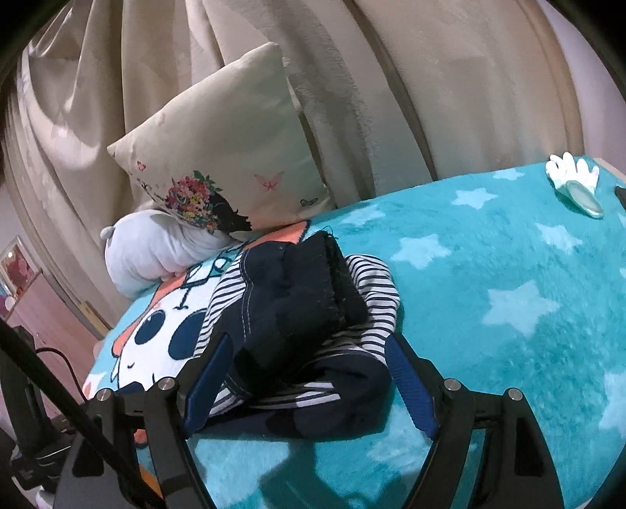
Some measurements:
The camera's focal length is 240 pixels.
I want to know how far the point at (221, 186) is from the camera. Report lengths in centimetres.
31.9 centimetres.
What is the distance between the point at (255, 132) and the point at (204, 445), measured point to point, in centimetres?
34.0 centimetres.
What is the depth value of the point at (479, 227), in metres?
0.197 metres.
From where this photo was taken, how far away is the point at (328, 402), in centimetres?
12.3 centimetres.
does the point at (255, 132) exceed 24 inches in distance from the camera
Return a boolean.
False
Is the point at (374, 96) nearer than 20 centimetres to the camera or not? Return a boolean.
False
